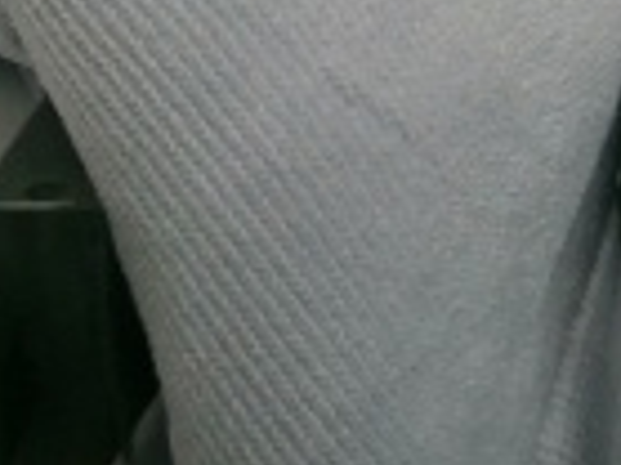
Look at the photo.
(1) Camera-to-knit at (373, 64) range? Give it in centimetres.
Solution: 8.0 cm
(2) Camera-to-spot at pixel (109, 172) range? Give it in centimetres.
Solution: 7.9 cm
(3) Camera-to-spot at pixel (261, 310) range? Give it in centimetres.
Solution: 7.7 cm
